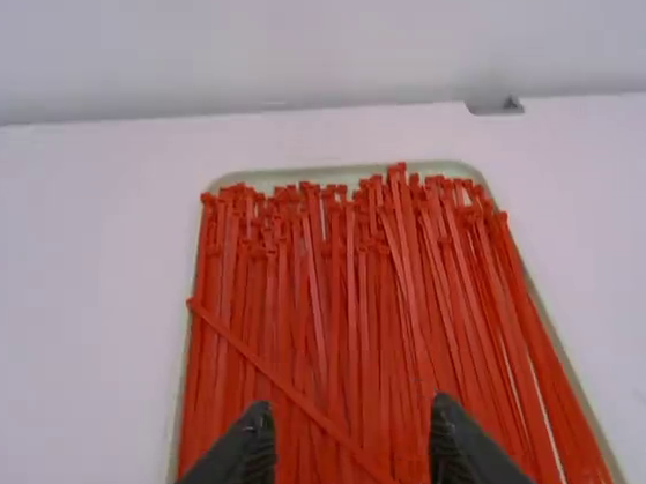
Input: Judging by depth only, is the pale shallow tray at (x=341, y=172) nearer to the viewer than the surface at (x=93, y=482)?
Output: no
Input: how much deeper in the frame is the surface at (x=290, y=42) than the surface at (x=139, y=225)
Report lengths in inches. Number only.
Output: 3.7
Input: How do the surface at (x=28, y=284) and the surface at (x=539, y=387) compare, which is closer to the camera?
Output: surface at (x=539, y=387)
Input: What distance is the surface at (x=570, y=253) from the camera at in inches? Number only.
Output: 14.6
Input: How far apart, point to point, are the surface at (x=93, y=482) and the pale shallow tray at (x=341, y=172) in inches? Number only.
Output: 12.2
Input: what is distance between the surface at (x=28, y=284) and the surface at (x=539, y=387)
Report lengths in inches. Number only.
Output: 15.2
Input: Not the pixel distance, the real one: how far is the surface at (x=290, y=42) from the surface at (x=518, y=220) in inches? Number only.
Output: 12.0
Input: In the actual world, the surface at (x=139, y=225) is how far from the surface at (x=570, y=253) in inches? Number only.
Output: 14.7
